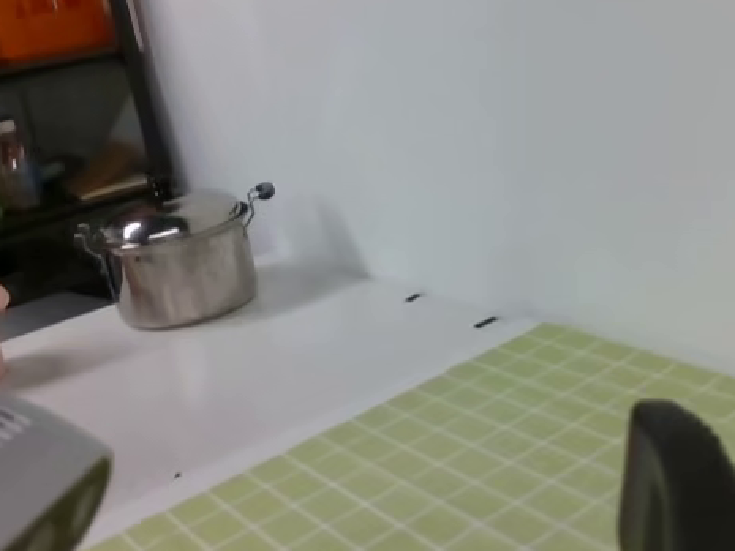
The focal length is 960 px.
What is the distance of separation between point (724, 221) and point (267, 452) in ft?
1.503

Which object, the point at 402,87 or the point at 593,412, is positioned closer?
the point at 593,412

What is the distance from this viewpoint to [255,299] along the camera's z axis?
134.1 centimetres

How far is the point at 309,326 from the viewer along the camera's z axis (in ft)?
3.939

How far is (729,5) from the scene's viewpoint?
778 millimetres

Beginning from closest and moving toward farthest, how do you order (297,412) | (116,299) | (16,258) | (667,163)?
(667,163), (297,412), (116,299), (16,258)

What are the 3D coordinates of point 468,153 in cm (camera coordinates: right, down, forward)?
(11.6, -13.9, 109.6)

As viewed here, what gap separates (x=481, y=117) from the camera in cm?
106.1

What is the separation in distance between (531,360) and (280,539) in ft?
1.154

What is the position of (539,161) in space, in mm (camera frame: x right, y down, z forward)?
(180, -119, 1005)

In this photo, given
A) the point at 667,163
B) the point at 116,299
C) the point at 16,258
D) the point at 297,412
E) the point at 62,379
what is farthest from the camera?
the point at 16,258

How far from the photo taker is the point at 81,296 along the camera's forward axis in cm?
185.8

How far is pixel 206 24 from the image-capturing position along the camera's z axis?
152.6cm

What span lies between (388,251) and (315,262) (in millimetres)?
197

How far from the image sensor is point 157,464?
909mm

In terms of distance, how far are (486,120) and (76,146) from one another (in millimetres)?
1312

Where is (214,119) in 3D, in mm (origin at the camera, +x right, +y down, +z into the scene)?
(-255, -261, 1604)

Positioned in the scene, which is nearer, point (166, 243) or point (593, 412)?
point (593, 412)

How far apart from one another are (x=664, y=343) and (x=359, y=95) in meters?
0.521

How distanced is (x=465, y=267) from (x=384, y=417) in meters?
0.309

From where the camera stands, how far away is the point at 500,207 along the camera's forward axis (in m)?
1.080

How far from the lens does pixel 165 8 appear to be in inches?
64.14

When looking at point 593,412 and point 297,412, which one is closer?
point 593,412
